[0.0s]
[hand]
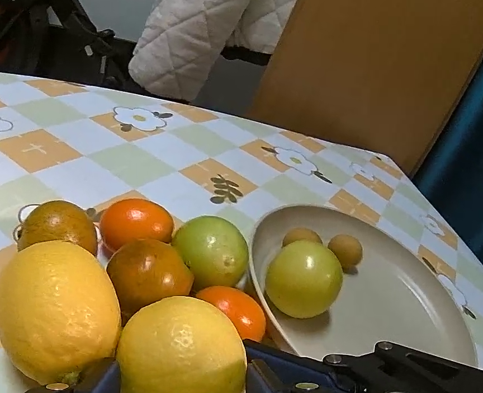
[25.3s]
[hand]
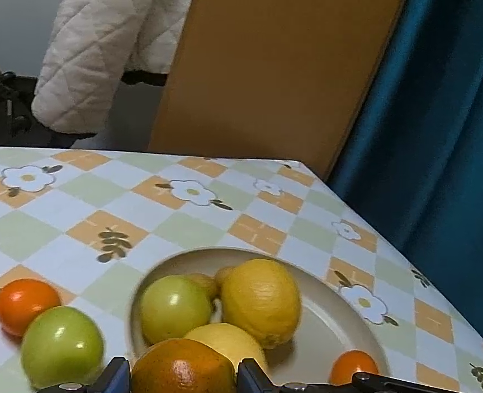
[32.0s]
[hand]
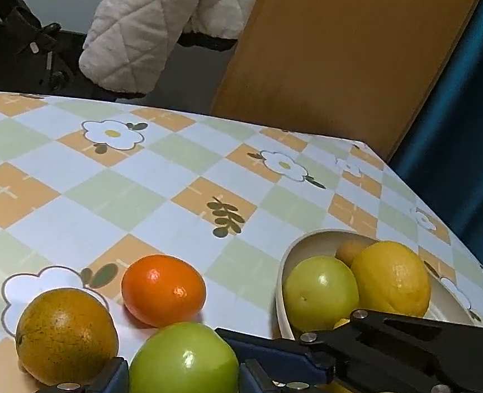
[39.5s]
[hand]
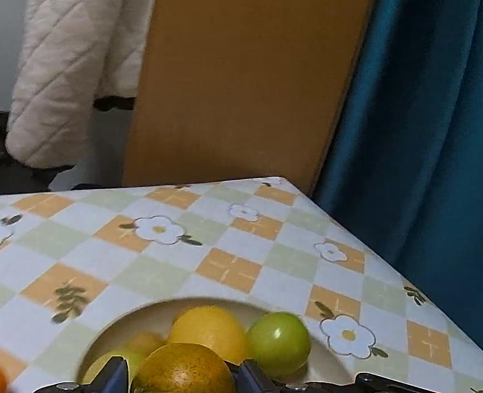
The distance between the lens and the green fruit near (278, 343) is 267 mm.
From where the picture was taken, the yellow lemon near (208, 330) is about 240 mm away.
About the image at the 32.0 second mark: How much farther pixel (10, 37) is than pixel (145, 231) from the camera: 613 mm.
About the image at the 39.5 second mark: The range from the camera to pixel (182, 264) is 391 mm.
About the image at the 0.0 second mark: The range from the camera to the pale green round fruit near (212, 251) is 223 mm.
